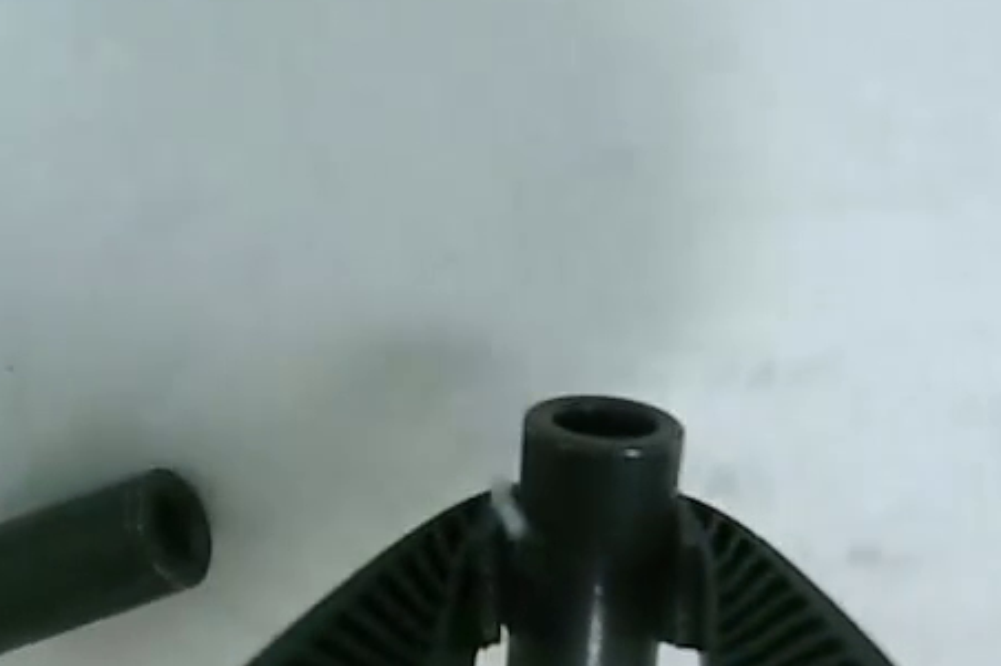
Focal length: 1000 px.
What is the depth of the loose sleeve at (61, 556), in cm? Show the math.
Actual size ≈ 1.6 cm
Opposite edges: (44, 509), (86, 625)
Apparent size = sqrt((86 - 44)^2 + (625 - 509)^2) = 123 px
Depth = focal length * actual size / apparent size = 1000 * 1.6 / 123 = 13.0 cm
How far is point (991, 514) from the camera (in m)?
0.137
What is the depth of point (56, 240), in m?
0.129
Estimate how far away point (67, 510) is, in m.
0.127
